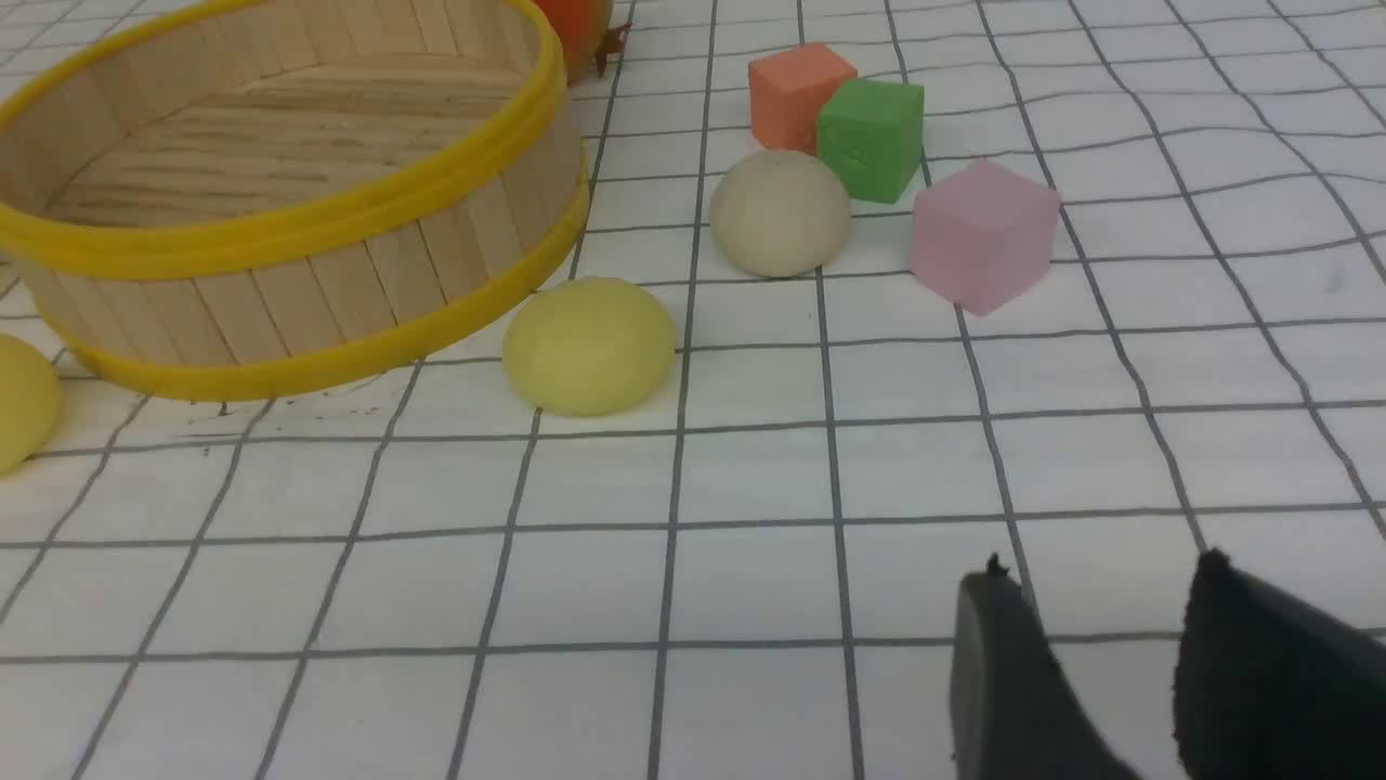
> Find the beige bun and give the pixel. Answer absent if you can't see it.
(x=781, y=212)
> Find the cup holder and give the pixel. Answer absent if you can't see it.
absent
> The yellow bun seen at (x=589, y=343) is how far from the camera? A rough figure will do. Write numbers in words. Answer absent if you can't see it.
Twelve inches.
